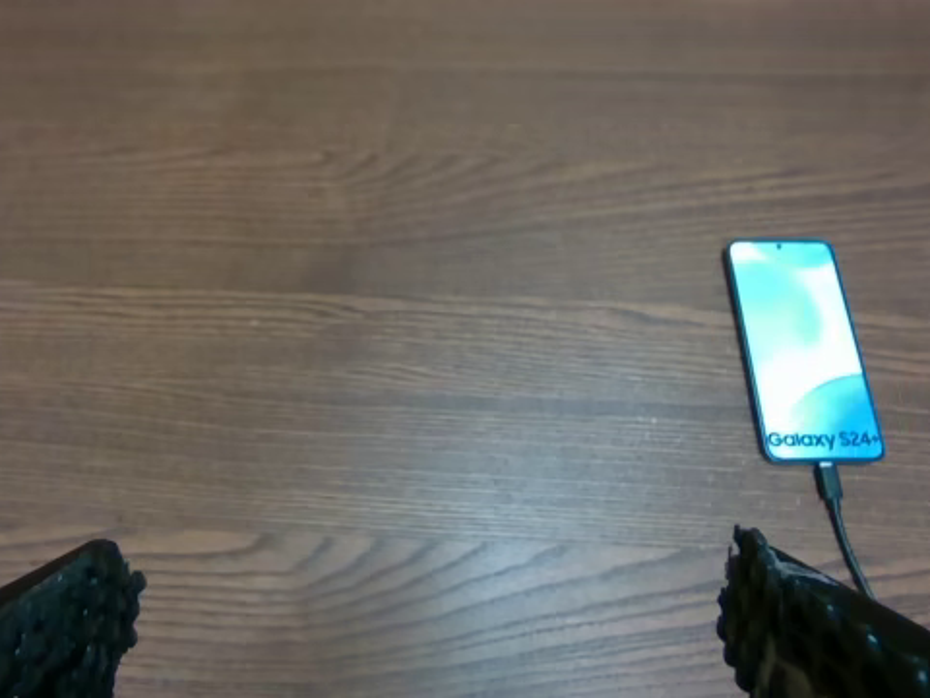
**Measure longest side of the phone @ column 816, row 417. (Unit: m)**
About 0.155 metres.

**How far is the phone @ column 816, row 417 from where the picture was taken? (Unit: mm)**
About 399 millimetres.

